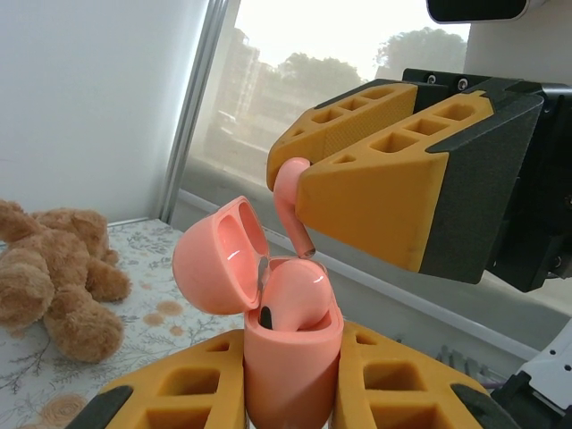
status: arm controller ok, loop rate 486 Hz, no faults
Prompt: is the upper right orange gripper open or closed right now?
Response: Closed on a pink earbud

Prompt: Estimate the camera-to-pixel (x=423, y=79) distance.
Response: 151 millimetres

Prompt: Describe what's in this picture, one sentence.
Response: Orange-fingered robot grippers are handling a pink earbud and its open pink case above a patterned surface, with a brown teddy bear lying off to the left and a window behind.

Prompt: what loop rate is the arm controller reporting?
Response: The arm controller is reporting a loop rate of 486 Hz.

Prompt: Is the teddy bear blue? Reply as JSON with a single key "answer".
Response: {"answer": "no"}

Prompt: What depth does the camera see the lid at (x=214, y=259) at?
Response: 66 millimetres

